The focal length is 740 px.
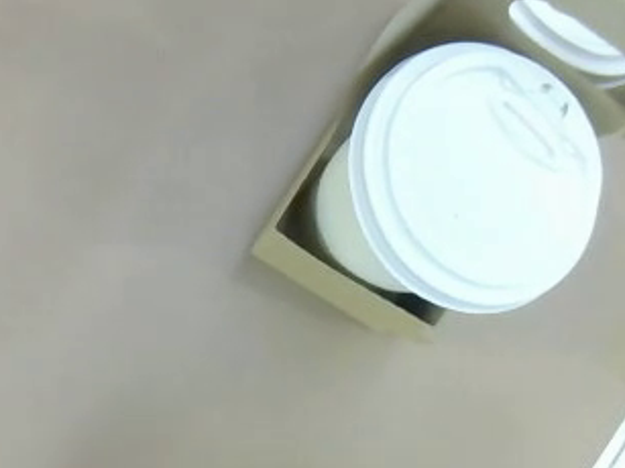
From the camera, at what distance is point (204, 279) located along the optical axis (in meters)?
0.383

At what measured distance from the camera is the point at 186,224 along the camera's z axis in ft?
1.262

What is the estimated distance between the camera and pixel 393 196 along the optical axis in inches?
8.66

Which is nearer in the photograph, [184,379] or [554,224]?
[554,224]

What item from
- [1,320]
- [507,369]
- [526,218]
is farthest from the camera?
[507,369]

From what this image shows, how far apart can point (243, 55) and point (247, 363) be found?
0.554 feet

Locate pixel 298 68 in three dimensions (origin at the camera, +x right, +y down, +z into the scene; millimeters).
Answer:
(-7, -93, 409)

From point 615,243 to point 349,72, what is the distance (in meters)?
0.194

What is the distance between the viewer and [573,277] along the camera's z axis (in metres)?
0.426

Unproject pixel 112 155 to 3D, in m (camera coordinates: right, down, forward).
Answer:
(-0.105, -0.043, 0.382)

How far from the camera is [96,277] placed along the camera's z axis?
371mm

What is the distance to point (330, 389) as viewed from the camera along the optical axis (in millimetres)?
388

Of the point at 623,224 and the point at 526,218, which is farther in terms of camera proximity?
the point at 623,224

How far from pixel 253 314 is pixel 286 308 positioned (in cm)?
1.8

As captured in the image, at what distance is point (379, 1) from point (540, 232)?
0.798 feet

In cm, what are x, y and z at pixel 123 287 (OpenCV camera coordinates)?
(-9.8, 2.7, 37.3)

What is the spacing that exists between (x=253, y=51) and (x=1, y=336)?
0.207 m

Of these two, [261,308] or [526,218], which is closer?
[526,218]

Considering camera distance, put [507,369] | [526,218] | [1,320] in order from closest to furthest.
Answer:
[526,218] → [1,320] → [507,369]

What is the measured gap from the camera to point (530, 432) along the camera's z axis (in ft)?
1.338

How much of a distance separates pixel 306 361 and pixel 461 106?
199 millimetres

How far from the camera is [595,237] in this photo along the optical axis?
43.3cm

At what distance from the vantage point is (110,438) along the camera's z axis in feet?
1.185
